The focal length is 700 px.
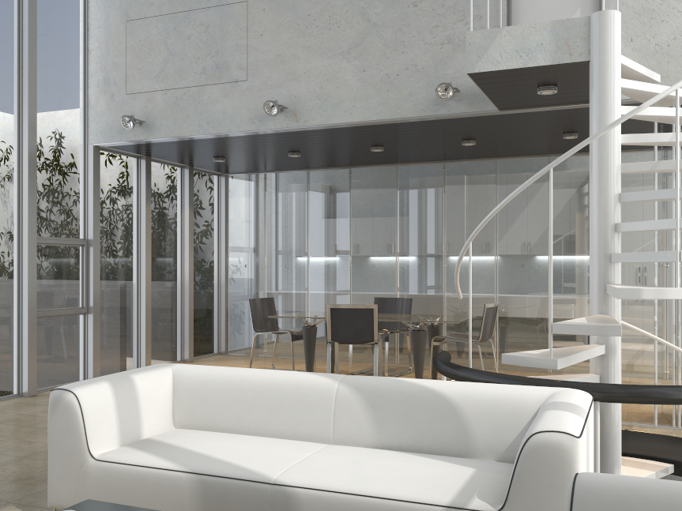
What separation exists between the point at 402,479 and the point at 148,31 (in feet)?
20.4

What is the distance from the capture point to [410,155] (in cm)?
874

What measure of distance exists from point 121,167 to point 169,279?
167 centimetres

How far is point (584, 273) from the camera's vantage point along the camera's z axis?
850cm

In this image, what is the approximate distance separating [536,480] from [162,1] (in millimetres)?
6705

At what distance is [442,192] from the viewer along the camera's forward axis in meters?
9.17

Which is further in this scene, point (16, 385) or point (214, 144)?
point (214, 144)

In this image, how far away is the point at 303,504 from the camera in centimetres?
300

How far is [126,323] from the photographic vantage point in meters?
8.61

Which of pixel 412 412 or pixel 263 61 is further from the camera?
pixel 263 61

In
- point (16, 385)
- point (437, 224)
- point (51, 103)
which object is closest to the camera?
point (16, 385)

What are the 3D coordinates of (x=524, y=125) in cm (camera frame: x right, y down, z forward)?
(179, -127, 684)

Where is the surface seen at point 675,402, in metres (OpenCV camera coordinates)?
(1.71, 0.75, 3.55)

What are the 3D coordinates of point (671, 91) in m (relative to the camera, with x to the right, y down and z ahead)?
(1.75, -0.87, 3.70)

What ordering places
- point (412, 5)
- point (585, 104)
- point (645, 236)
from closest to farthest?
point (585, 104) < point (412, 5) < point (645, 236)

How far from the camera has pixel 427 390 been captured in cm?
357

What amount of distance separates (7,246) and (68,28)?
8.37 feet

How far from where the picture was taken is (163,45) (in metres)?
7.60

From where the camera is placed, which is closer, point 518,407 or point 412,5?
point 518,407

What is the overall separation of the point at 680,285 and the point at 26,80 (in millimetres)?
6427

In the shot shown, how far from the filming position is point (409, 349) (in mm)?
8639

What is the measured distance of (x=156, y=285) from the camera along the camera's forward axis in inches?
360

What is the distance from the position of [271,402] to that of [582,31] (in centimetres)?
319
